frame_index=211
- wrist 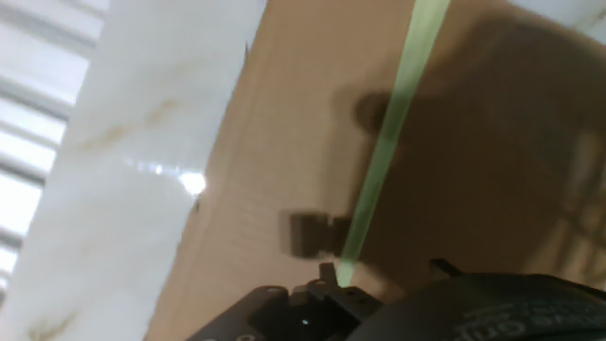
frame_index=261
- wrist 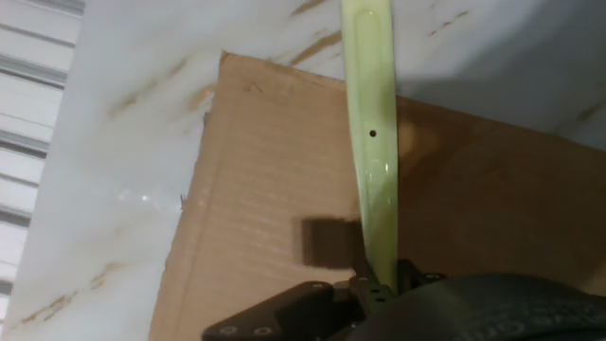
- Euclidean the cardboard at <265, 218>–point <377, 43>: 13.5 cm
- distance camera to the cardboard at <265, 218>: 28.1 cm
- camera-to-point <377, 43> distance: 20.3 cm
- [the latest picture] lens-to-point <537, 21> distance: 29.1 cm
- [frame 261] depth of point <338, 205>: 28.2 cm
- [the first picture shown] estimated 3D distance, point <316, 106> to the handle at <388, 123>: 5.1 cm
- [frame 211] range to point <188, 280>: 29.0 cm
